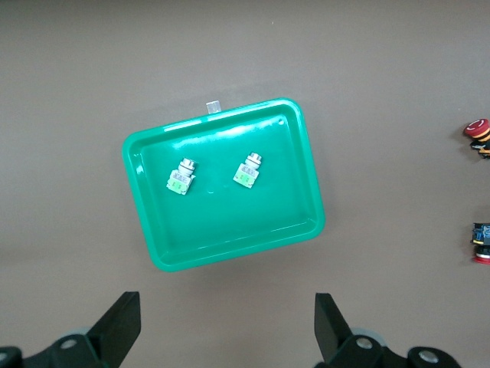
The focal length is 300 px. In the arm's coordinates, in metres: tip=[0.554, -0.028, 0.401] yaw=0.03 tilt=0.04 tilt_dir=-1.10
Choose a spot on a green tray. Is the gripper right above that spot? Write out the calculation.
Green tray: at (223, 220)
Where the gripper would land: (239, 194)
Gap right in the image ≈ -0.030 m
Gap up in the image ≈ -0.049 m
Image right, in the arm's axes = (cos(yaw), sin(yaw)) = (cos(0.03), sin(0.03)) = (1.000, 0.030)
Image up, in the arm's axes = (-sin(yaw), cos(yaw)) = (-0.030, 1.000)
Move = gap right × image right + gap up × image up = -0.030 × (1.000, 0.030) + (-0.049) × (-0.030, 1.000) = (-0.029, -0.050) m
Target = tip + move = (0.554, -0.028) + (-0.029, -0.050) = (0.525, -0.078) m
Distance to move = √((-0.029)² + (-0.050)²) = 0.058 m
Lined up (within 0.02 m)? 0.058 ≥ 0.02, so no
